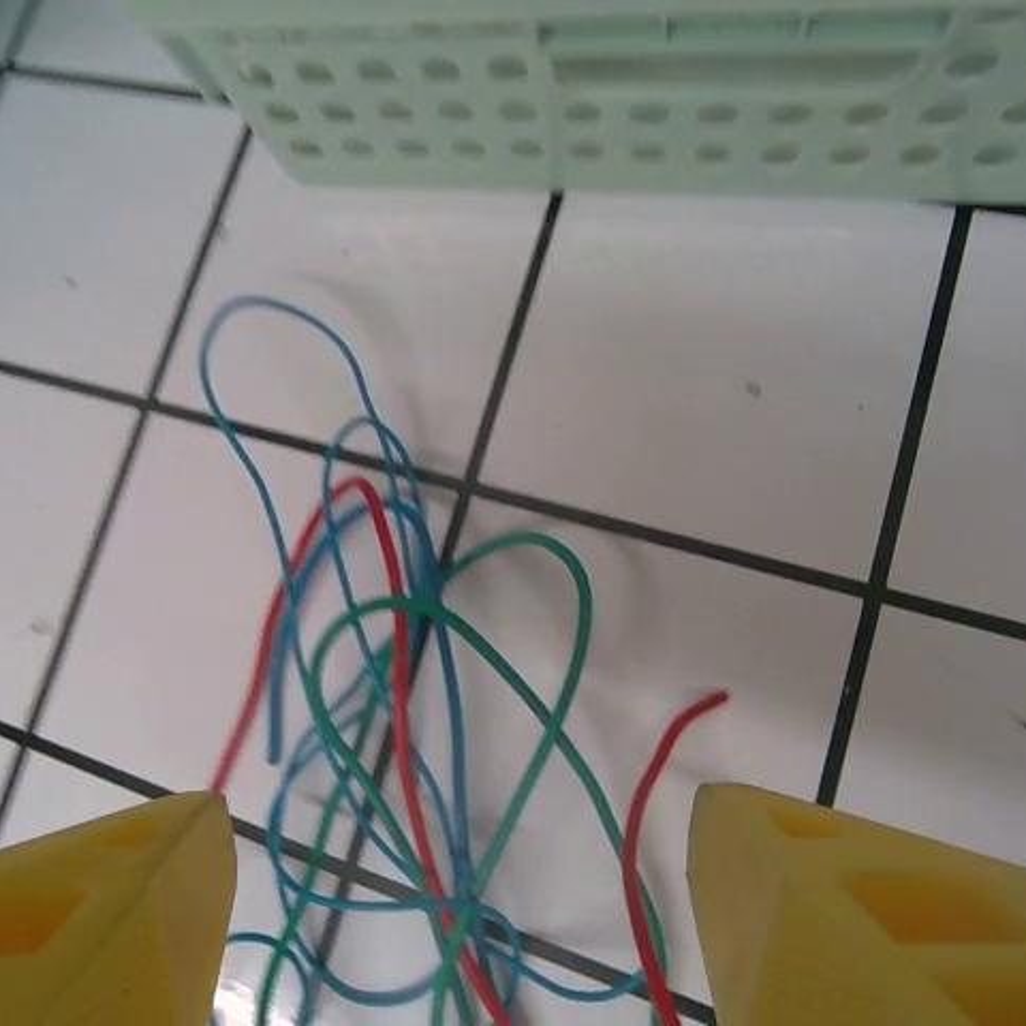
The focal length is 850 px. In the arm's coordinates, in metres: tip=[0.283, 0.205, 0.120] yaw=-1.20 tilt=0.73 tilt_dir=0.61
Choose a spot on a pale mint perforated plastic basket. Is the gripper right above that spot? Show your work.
Pale mint perforated plastic basket: pixel (830, 97)
Spot straight below the gripper: (559, 778)
Gap right in the picture ≈ 0.067 m
Gap up in the picture ≈ 0.133 m
Picture right, in the arm's axes = (cos(yaw), sin(yaw)) = (cos(-1.20), sin(-1.20)) = (0.362, -0.932)
Picture up, in the arm's axes = (-sin(yaw), cos(yaw)) = (0.932, 0.362)
Move = gap right · picture right + gap up · picture up = 0.067 · (0.362, -0.932) + 0.133 · (0.932, 0.362) = (0.148, -0.014) m
Goal = tip + move = (0.283, 0.205) + (0.148, -0.014) = (0.431, 0.191) m
Length of the move = √(0.148² + (-0.014)²) = 0.149 m
Lined up (within 0.02 m)? 0.149 ≥ 0.02, so no
